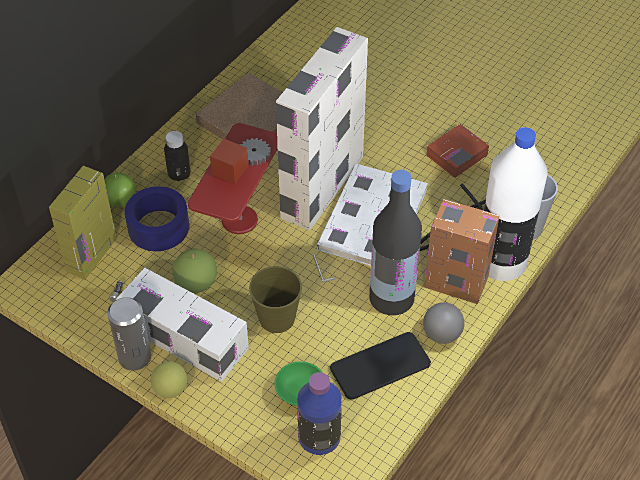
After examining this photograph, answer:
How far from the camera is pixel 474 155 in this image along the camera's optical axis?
217.6 centimetres

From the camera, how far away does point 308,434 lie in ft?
5.854

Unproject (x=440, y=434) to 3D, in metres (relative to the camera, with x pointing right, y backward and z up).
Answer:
(0.288, -2.867, -0.465)

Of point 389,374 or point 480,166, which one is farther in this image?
point 480,166

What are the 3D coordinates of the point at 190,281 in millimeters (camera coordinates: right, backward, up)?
(-213, -1969, -68)

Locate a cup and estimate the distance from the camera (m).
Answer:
(276, 293), 1.980 m

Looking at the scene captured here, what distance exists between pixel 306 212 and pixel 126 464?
3.413 feet

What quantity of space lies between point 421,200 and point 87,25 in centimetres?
65.5

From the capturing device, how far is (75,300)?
200.6 centimetres

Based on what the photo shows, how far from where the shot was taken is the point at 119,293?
2.003 meters

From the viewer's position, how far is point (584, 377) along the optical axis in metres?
2.968

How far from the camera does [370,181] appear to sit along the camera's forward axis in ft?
7.053

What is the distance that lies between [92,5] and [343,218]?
560 mm

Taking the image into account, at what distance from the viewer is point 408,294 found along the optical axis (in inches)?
76.96

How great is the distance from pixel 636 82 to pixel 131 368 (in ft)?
3.712

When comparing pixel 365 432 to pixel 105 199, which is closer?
pixel 365 432

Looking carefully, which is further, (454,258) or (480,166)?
(480,166)

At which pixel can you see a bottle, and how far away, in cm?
(176, 156), 212.3 cm

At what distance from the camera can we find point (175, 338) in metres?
1.890
